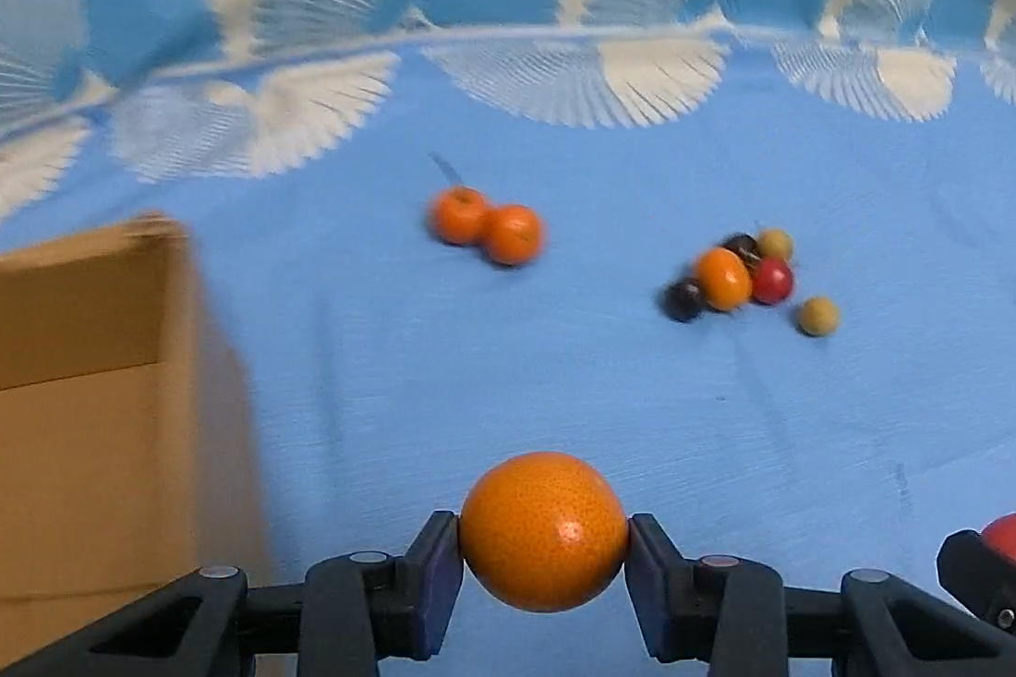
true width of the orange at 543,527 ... 3.3 cm
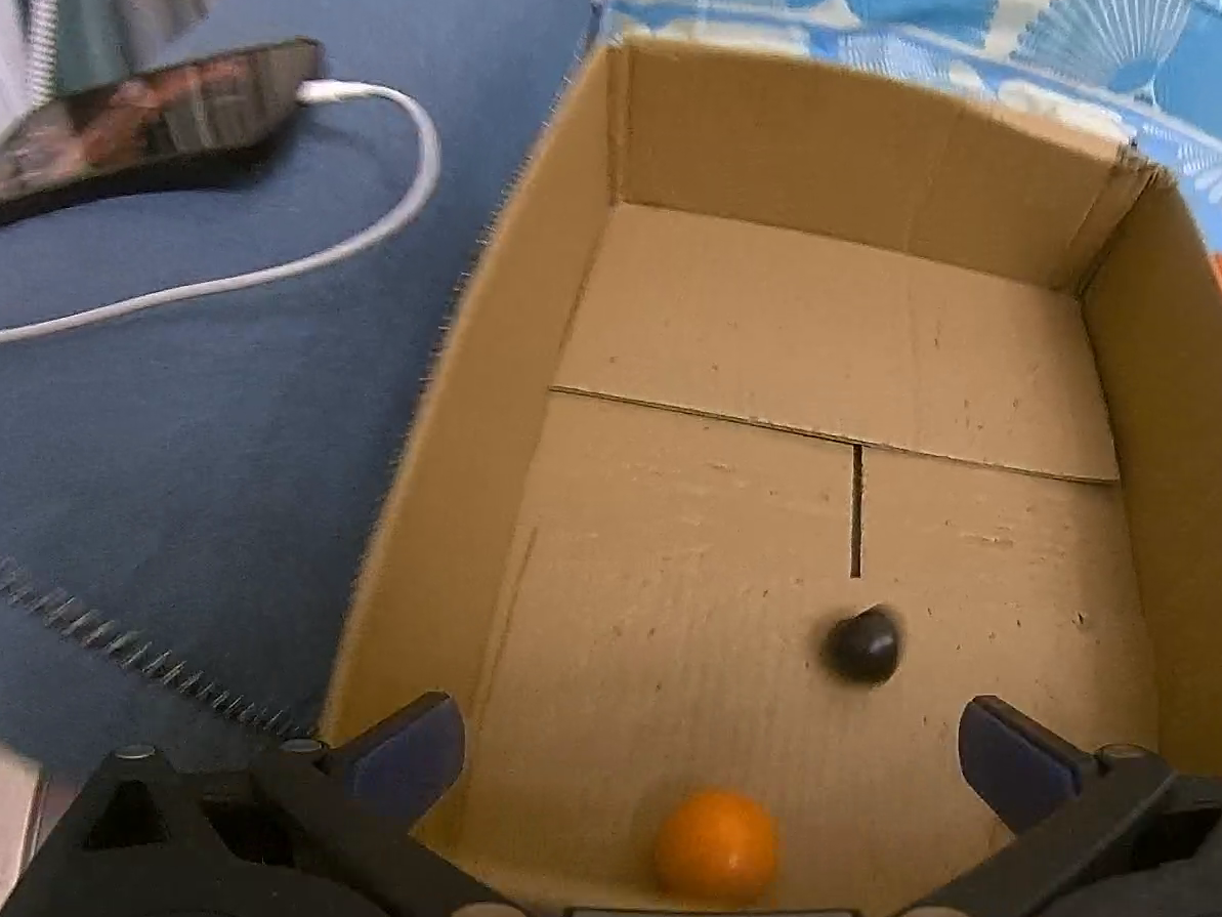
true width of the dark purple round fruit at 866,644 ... 2.8 cm
